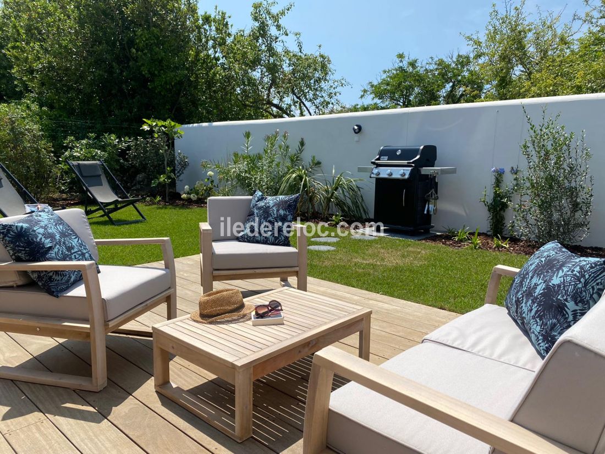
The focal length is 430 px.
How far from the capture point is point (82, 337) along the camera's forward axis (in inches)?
85.4

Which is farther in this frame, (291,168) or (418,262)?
(291,168)

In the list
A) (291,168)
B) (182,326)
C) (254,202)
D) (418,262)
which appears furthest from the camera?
(291,168)

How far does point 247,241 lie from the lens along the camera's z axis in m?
3.81

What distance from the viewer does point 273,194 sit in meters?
7.53

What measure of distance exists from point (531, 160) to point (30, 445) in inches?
222

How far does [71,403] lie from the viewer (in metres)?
2.03

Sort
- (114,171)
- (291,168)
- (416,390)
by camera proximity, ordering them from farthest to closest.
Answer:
(114,171) → (291,168) → (416,390)

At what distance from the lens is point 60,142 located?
10.3 meters

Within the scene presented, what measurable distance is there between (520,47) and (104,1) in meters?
13.5

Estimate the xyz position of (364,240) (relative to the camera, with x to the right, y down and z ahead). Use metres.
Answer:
(0.83, 0.18, 5.81)

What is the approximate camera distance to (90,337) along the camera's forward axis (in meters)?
2.15

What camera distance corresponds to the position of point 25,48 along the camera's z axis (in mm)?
11961

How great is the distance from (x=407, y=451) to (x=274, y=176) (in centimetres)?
689

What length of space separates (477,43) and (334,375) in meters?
18.6

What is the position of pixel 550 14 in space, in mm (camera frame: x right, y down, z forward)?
(8326, -7118, 14555)

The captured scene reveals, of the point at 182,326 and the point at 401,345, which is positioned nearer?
the point at 182,326

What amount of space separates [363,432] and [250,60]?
1586 cm

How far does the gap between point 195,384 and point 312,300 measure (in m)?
0.77

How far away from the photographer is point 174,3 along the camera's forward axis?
11.7m

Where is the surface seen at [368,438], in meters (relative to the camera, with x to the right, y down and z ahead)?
(0.19, 0.61, 1.25)

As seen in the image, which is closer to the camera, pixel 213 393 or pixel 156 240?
pixel 213 393

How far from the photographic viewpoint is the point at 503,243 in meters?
5.47
